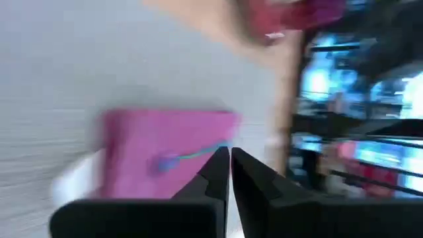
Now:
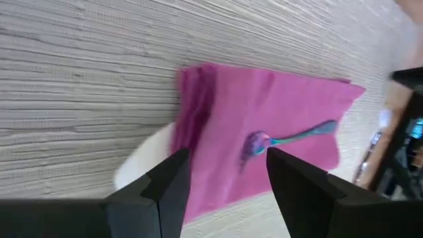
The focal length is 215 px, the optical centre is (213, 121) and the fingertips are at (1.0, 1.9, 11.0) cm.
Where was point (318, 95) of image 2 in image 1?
[205, 124]
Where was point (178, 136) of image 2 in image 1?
[107, 162]
